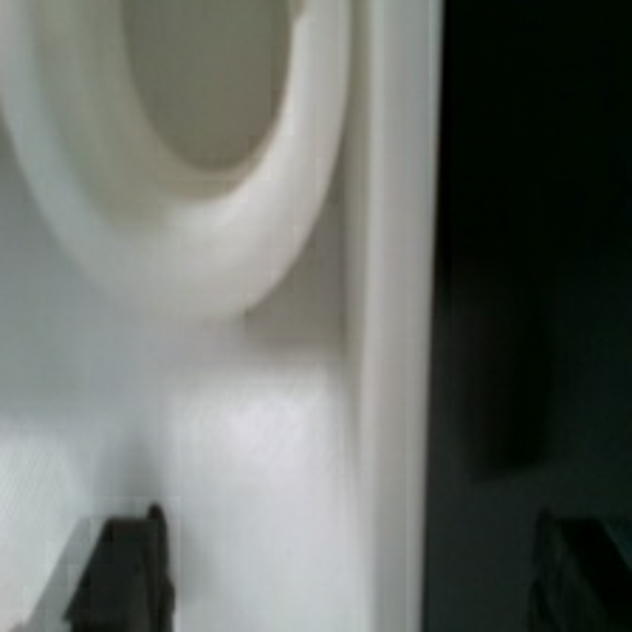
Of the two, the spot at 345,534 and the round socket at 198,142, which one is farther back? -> spot at 345,534
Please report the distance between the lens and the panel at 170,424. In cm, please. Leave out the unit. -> 8.1
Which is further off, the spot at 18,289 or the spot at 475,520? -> spot at 475,520
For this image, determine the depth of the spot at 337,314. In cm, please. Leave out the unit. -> 7.9
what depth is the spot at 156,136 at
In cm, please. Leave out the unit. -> 6.8
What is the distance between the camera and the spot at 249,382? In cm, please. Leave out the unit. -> 8.0
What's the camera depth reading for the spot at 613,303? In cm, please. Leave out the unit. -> 8.6
